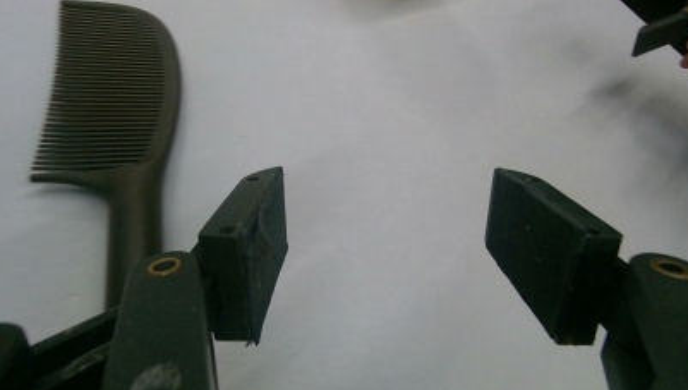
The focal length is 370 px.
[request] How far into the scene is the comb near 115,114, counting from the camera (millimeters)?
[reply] 165 mm
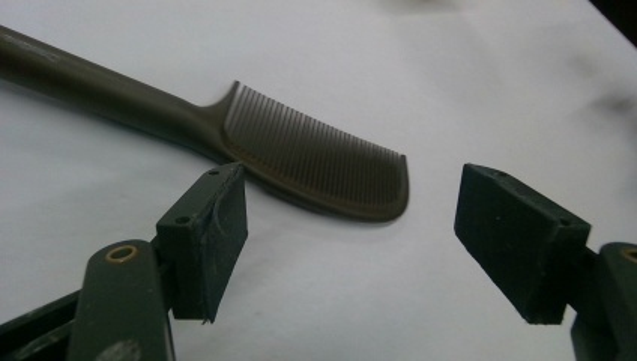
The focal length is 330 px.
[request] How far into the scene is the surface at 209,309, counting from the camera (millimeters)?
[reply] 73 mm
